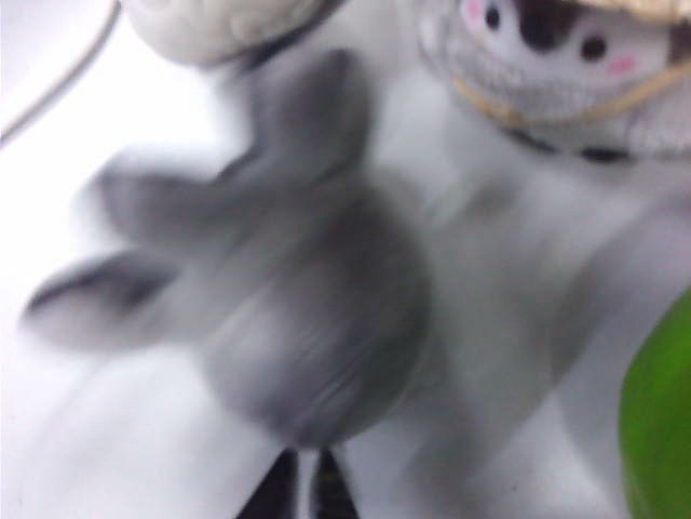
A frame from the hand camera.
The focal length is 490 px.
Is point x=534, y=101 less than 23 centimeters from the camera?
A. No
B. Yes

B.

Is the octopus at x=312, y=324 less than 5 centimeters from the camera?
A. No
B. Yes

A.

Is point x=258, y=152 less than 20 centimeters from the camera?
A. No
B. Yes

B.

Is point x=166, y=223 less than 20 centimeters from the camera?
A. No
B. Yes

B.

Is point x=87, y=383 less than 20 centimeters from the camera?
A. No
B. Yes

B.

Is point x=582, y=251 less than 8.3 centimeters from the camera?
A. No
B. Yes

A.

